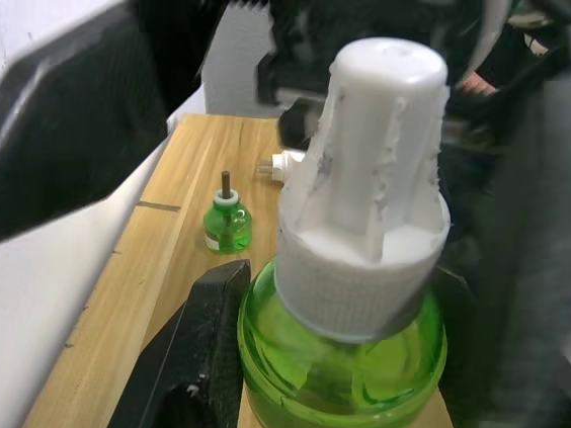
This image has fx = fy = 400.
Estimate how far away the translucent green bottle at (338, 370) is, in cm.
6.8
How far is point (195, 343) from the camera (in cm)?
6.4
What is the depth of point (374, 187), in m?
0.054
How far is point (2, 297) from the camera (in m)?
0.227
